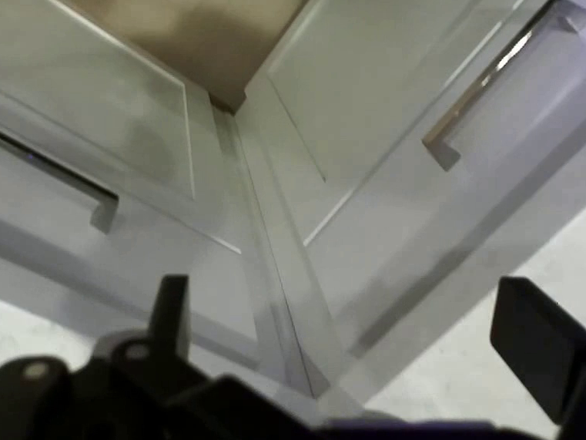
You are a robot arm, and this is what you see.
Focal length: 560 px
Tell me which of the spot at (403, 28) and the spot at (536, 347) sits nearer to the lens.
[a] the spot at (536, 347)
[b] the spot at (403, 28)
Answer: [a]
Tell me which of the spot at (380, 162) and the spot at (246, 87) sits nearer to the lens.
[a] the spot at (246, 87)
[b] the spot at (380, 162)
Answer: [b]
In this photo, does the spot at (296, 283) lie less than 100 centimeters from the point the shot was taken from?
[a] No
[b] Yes
Answer: [b]
What's the spatial distance between the spot at (403, 28) and the spot at (296, 283)?
[a] 8.9 centimeters
[b] 33.9 centimeters
[c] 21.8 centimeters
[d] 14.0 centimeters
Answer: [b]
Is distance camera to the spot at (309, 267) smaller than 20 centimeters?
[a] No
[b] Yes
Answer: [a]
